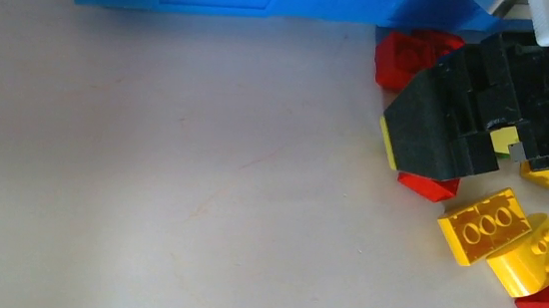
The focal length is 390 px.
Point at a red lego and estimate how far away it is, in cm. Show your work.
Position in the image: (436, 191)
Edge pixels: (403, 185), (456, 192)
Span in pixels = √((456 − 403)² + (192 − 185)²) = 53 px
Actual span ≈ 3.3 cm
Depth = focal length × actual span ÷ span in pixels = 390 × 3.3 ÷ 53 = 24.3 cm
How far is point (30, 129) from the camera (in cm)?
20.7
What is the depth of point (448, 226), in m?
0.24
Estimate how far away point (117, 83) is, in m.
0.23
